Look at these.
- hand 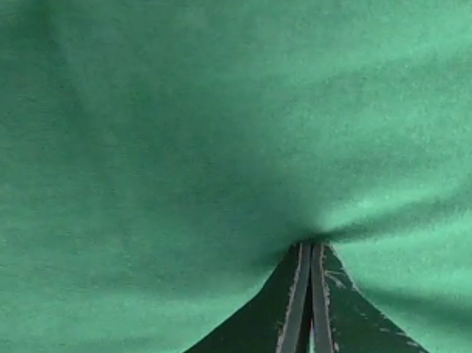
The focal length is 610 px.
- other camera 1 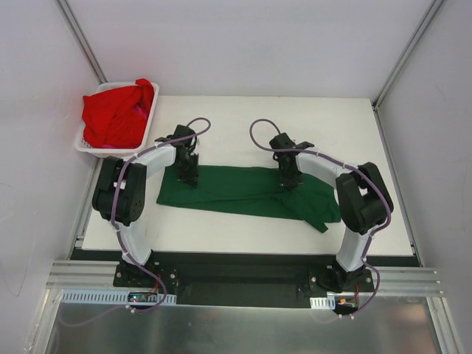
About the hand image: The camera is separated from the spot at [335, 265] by 4.8 inches.
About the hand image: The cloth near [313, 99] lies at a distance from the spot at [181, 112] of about 1.0 inches.
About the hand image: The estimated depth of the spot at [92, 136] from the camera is 4.8 inches.
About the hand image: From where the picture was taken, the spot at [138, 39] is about 4.4 inches away.
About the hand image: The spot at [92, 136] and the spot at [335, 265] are 2.2 inches apart.
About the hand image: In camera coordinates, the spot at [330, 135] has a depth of 5.0 inches.
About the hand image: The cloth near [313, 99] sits 4.8 inches from the camera.
